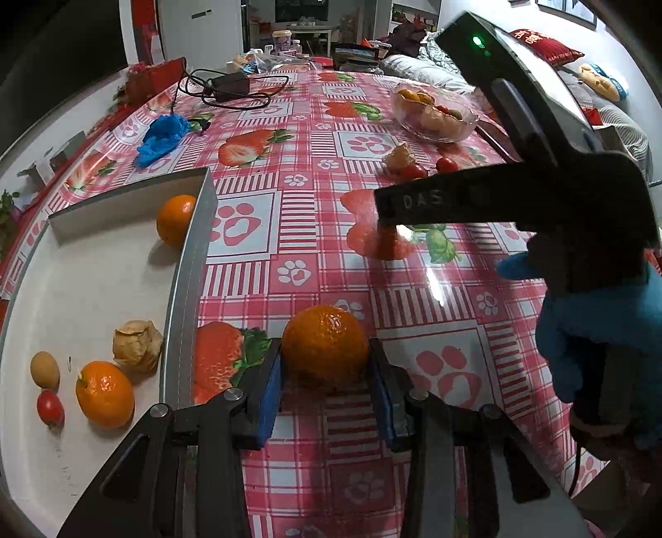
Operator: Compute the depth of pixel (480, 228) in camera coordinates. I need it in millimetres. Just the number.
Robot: 182
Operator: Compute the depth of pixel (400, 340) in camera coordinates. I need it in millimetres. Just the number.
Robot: 130
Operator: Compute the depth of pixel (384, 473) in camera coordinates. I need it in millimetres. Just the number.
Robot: 92
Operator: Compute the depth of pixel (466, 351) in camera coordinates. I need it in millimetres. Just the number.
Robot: 126
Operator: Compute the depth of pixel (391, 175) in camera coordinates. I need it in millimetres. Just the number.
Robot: 211
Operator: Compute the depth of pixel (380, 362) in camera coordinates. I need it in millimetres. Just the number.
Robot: 94
